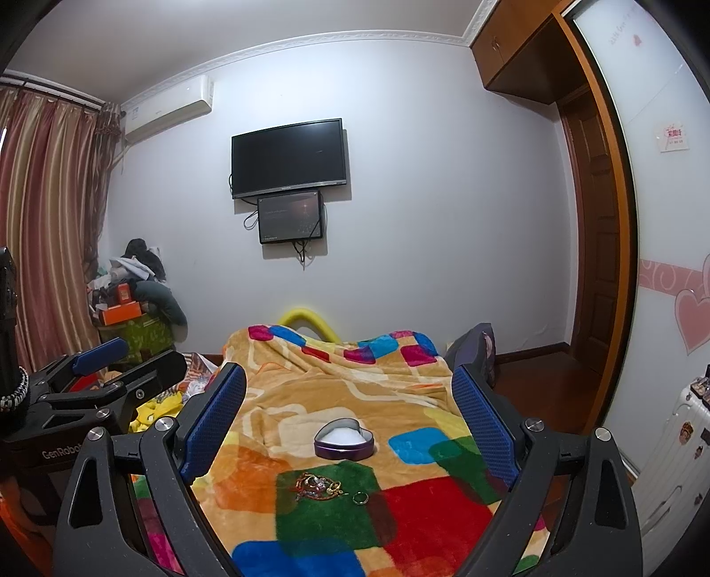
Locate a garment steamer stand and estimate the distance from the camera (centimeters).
Not found
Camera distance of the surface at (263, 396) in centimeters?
61.7 cm
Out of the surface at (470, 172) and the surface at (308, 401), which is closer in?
The surface at (308, 401)
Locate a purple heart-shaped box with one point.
(344, 438)
